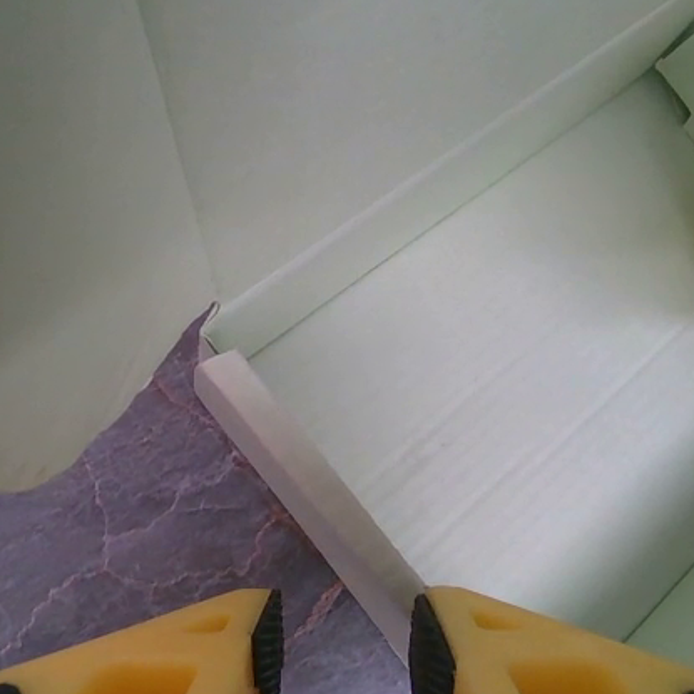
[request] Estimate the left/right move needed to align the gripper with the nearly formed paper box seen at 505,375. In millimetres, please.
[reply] To line the gripper up with the nearly formed paper box seen at 505,375, it needs to move 35 mm to the right.
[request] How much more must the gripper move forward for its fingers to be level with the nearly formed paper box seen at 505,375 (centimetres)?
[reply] The nearly formed paper box seen at 505,375 lies ahead of the gripper tips, along the gripper axis, by 6.5 cm.
